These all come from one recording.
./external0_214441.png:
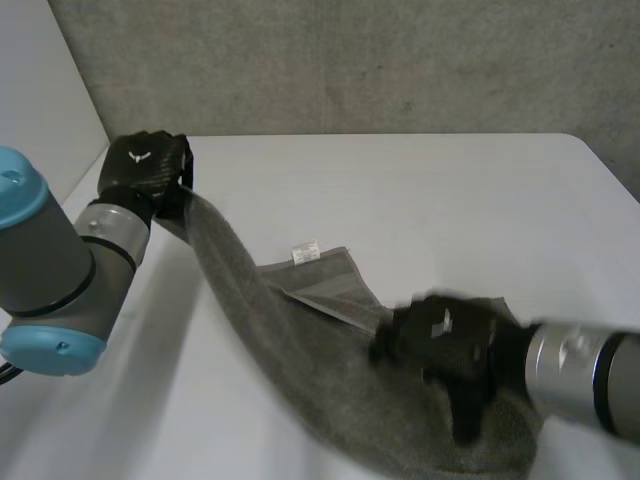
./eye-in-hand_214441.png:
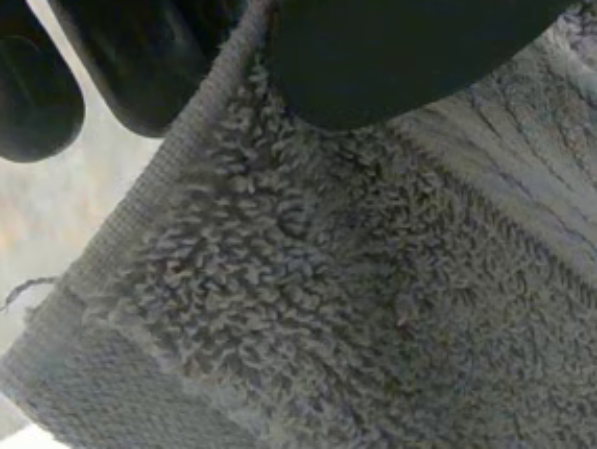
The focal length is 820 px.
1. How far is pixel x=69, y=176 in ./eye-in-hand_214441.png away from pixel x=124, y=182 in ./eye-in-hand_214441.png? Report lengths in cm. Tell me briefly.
Just about 4.2 cm.
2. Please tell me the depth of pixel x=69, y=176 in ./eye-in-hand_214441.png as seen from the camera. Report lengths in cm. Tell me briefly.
Maybe 61.8 cm.
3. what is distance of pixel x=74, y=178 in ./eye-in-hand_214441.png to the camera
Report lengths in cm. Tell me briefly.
Maybe 61.9 cm.
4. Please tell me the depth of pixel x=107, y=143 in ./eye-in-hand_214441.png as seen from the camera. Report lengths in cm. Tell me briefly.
62.1 cm or so.
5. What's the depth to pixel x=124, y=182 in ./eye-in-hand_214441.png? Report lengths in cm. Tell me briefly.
63.2 cm from the camera.
